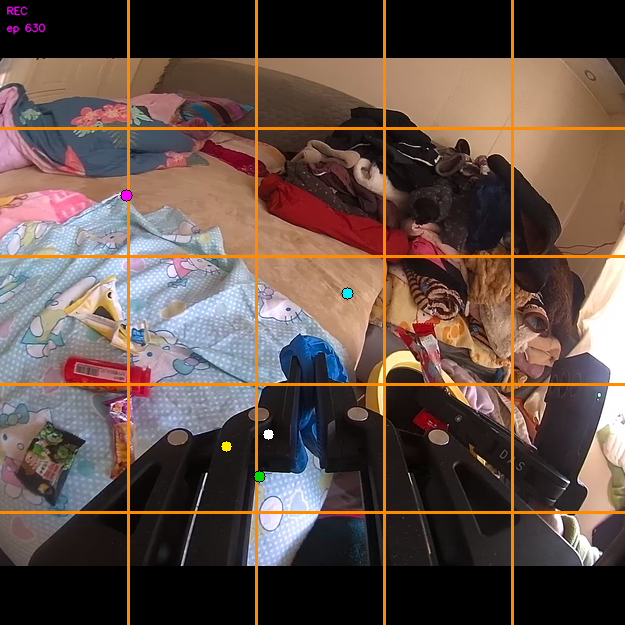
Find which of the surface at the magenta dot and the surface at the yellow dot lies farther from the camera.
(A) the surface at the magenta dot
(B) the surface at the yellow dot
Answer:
(A)
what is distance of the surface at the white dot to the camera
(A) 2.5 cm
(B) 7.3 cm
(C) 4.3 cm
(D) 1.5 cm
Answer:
(B)
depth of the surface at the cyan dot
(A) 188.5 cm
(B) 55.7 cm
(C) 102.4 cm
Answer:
(B)
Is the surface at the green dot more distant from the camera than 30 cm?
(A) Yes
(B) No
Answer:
(B)
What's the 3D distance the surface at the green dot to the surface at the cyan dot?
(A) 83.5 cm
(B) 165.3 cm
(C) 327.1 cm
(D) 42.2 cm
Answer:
(D)
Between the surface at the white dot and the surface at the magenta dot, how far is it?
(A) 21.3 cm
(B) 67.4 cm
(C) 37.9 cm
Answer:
(B)
